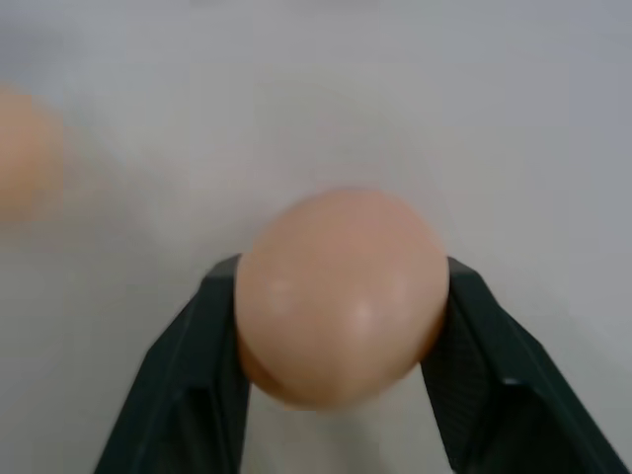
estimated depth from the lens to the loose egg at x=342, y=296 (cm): 6.2
